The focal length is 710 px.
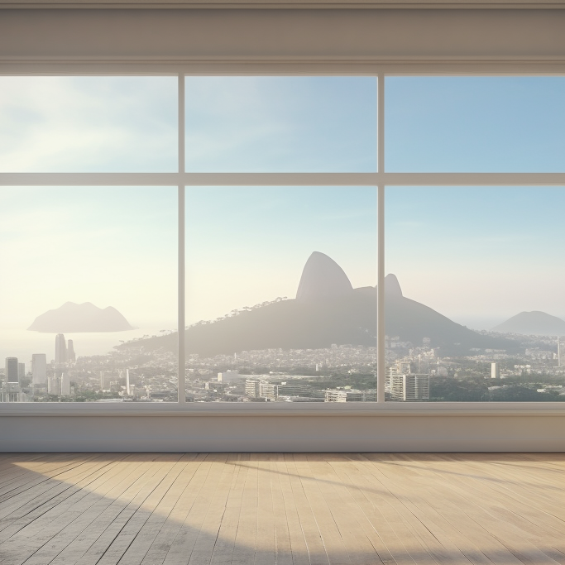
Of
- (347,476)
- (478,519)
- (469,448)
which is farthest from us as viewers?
(469,448)

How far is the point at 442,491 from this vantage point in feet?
12.8

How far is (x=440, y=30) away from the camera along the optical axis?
5.92 metres

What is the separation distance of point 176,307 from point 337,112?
206cm

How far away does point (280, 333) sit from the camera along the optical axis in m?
5.86

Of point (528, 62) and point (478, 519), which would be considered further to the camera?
point (528, 62)

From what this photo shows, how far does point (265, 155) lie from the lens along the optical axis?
5.94 m

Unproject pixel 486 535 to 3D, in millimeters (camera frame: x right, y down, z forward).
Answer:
(853, 1055, 2910)

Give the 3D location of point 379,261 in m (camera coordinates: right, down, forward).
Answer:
(0.79, -0.16, 5.87)

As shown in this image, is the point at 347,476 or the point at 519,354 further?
the point at 519,354

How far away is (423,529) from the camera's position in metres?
3.01

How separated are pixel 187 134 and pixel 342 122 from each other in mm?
1272

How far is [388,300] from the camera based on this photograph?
231 inches

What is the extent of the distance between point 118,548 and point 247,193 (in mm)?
3702

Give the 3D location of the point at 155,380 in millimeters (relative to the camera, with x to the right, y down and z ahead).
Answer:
(-1029, 794, 5757)

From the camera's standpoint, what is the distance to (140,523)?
122 inches

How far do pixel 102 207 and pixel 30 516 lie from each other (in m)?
3.18

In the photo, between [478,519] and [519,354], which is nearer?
[478,519]

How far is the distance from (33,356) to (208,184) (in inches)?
78.2

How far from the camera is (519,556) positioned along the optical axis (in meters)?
2.58

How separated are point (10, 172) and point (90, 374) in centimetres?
176

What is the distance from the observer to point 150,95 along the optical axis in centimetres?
594

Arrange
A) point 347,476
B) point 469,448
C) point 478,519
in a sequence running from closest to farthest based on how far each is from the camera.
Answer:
point 478,519
point 347,476
point 469,448
